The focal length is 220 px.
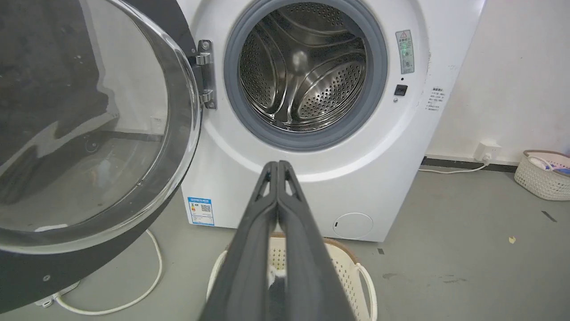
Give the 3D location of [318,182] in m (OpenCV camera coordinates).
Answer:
(0.091, 0.066, 0.548)

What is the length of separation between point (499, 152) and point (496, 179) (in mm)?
134

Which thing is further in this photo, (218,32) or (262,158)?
(262,158)

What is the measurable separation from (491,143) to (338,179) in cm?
101.5

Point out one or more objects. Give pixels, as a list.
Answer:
- door (89, 134)

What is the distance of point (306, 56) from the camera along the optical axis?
29.31 inches

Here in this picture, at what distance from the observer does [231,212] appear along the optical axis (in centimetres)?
62.2

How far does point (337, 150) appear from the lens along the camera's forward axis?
20.48 inches

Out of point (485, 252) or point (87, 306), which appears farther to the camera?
point (485, 252)

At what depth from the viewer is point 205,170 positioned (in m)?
0.553

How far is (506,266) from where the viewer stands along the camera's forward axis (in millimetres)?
619

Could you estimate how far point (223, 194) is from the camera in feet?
1.936

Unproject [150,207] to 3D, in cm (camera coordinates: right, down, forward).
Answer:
(-18.0, 7.0, 29.5)

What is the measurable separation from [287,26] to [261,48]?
109 millimetres

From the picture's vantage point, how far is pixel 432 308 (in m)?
0.522

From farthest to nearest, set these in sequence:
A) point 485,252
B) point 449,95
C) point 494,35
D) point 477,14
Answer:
point 494,35
point 485,252
point 449,95
point 477,14

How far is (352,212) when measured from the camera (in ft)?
1.953

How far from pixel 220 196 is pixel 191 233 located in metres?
0.185
